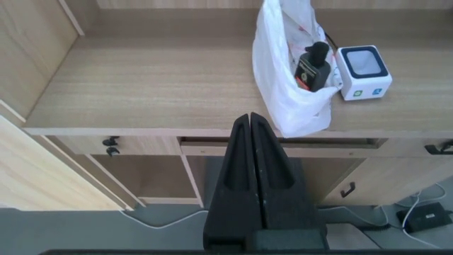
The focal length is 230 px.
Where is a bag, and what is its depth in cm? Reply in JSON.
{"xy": [290, 31], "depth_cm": 61.1}
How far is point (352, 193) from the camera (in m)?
0.878
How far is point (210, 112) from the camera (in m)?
0.523
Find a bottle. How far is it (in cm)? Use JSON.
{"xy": [313, 67], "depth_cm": 46.2}
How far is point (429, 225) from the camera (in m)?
1.048
